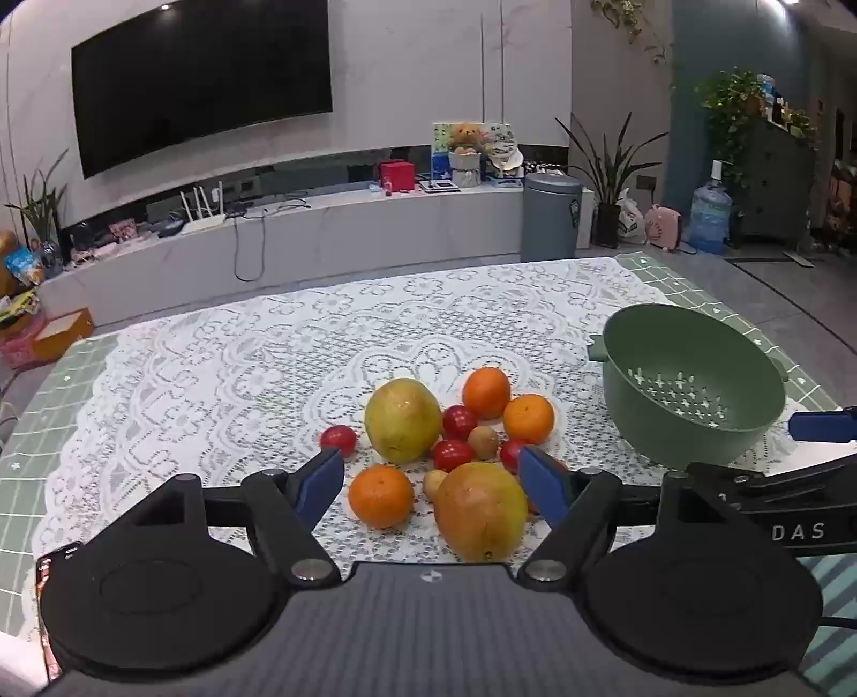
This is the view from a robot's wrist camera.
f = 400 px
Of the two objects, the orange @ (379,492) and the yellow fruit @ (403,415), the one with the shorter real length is the orange.
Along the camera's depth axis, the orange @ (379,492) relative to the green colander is closer.
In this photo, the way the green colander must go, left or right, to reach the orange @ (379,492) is left.
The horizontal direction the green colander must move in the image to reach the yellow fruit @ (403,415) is left.
